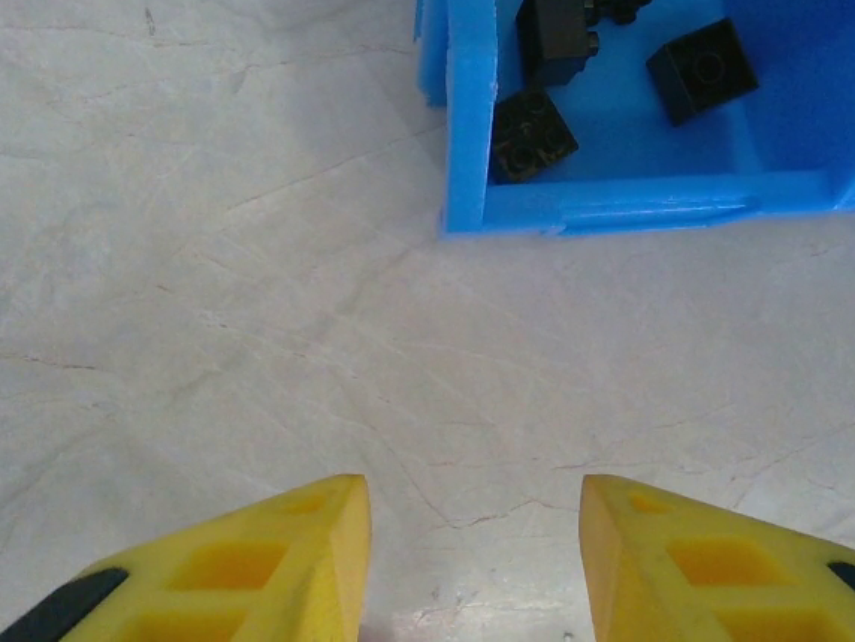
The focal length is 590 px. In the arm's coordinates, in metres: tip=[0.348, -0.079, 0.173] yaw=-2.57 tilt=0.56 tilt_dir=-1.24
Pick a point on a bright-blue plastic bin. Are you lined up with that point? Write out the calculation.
Bright-blue plastic bin: pixel (842, 9)
Where the gripper would land: (417, 401)
Gap right in the picture ≈ 0.137 m
Gap up in the picture ≈ 0.135 m
Picture right, in the arm's axes = (cos(yaw), sin(yaw)) = (cos(-2.57), sin(-2.57)) = (-0.841, -0.541)
Picture up, in the arm's axes = (-sin(yaw), cos(yaw)) = (0.541, -0.841)
Move = gap right × picture right + gap up × picture up = 0.137 × (-0.841, -0.541) + 0.135 × (0.541, -0.841) = (-0.042, -0.188) m
Goal = tip + move = (0.348, -0.079) + (-0.042, -0.188) = (0.306, -0.267) m
Distance to move = √((-0.042)² + (-0.188)²) = 0.193 m
Lined up (within 0.02 m)? 0.193 ≥ 0.02, so no
